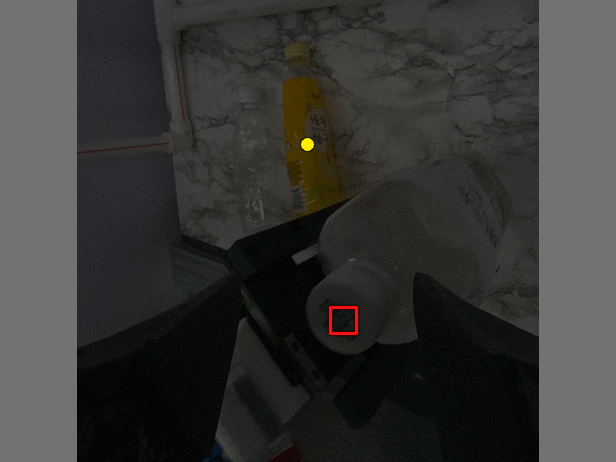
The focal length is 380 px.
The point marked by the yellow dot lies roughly 31 centimeters from the fingertips.
